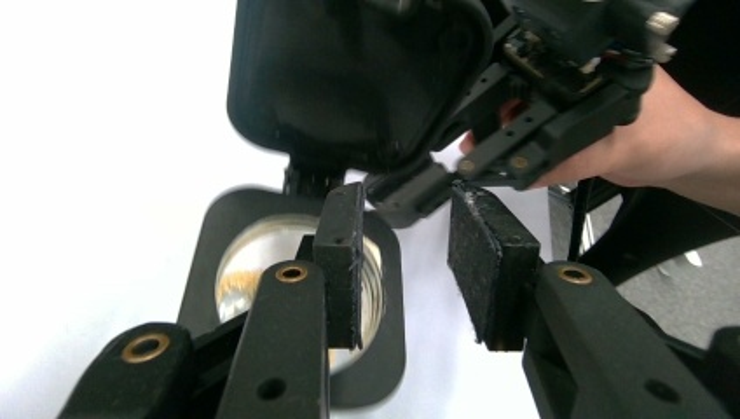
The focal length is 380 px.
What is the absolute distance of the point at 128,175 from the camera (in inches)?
8.22

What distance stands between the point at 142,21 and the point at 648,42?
0.30m

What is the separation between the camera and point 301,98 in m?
0.12

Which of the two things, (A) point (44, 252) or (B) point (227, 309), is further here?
(A) point (44, 252)

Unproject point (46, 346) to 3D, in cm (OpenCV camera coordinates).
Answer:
(-13.8, 5.8, 16.0)

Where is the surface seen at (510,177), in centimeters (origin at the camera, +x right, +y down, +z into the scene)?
(5.9, -1.4, 16.0)

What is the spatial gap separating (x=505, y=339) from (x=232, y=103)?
10.7 cm

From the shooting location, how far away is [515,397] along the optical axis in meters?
0.23

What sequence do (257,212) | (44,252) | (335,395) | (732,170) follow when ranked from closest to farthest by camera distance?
(335,395)
(257,212)
(44,252)
(732,170)

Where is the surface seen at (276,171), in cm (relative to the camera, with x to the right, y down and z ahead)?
(-6.1, -2.4, 24.6)

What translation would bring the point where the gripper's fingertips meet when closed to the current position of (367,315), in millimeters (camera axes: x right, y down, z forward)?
(-11, 36, 24)

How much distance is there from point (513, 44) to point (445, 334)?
0.545ft

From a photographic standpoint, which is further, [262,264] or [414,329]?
[414,329]

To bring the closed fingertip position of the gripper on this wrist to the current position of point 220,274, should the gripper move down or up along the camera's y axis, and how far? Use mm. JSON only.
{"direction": "down", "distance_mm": 19}

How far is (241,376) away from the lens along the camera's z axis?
50mm

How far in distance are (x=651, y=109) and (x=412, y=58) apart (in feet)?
0.46

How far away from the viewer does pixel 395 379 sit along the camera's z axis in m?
0.12

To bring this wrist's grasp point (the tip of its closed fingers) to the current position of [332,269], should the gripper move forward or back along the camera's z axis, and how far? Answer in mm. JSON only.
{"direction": "back", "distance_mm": 35}

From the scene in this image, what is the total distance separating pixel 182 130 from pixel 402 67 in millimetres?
175

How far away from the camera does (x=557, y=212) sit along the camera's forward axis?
1.39 meters

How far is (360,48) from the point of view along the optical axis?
0.365 ft

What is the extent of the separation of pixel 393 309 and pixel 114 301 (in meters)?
0.14

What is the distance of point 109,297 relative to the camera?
17.7 centimetres

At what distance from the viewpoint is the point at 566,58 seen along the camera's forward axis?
0.496ft

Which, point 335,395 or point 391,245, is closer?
point 335,395

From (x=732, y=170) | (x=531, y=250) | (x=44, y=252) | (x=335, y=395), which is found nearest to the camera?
(x=531, y=250)

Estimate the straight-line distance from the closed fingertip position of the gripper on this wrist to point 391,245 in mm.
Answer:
41
